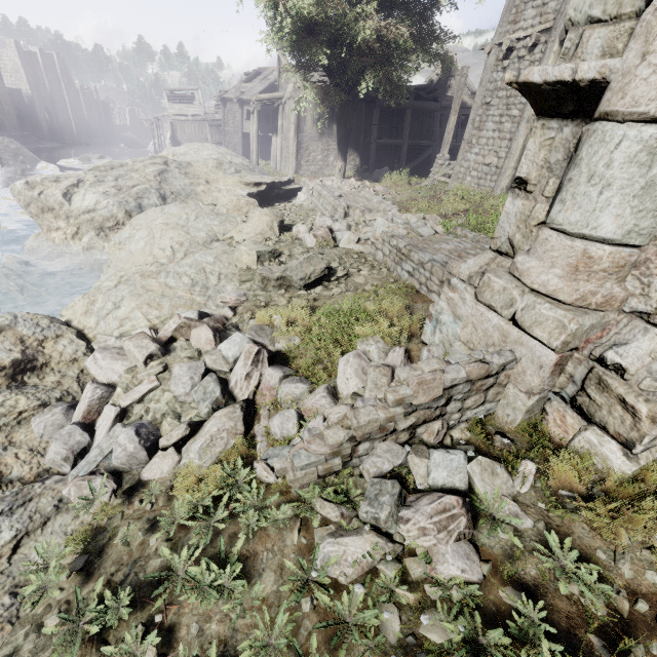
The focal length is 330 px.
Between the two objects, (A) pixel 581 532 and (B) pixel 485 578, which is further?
(A) pixel 581 532

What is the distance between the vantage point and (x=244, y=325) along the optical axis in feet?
17.7

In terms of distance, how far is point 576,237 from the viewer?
97.7 inches

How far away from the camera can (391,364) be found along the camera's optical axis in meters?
3.80

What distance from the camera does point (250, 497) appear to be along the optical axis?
9.12 feet

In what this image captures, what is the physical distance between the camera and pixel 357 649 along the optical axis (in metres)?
1.89

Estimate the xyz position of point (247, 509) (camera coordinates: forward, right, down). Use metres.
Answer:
(2.70, -0.66, 1.49)

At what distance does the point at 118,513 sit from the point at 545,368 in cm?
412

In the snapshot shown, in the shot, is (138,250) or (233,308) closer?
(233,308)

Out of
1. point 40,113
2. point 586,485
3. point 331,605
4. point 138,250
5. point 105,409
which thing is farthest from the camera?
point 40,113

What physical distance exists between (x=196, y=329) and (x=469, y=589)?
4.21 m

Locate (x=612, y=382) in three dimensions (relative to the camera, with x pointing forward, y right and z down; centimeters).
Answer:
(244, 211, 40)

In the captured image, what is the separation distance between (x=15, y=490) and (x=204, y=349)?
2.30 meters

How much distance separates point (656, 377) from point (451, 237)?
4.97 metres

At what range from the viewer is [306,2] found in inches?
428

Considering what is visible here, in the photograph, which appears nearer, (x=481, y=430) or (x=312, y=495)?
(x=312, y=495)

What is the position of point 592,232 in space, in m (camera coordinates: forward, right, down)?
(2.39, 1.92, -0.70)

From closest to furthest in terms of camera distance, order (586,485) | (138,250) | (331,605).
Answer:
(331,605) → (586,485) → (138,250)

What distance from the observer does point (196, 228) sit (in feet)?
29.7

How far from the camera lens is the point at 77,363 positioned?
4977 millimetres

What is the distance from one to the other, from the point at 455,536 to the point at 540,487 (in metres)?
0.94

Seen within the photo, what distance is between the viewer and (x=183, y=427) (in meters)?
3.45

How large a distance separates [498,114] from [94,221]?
13982 millimetres
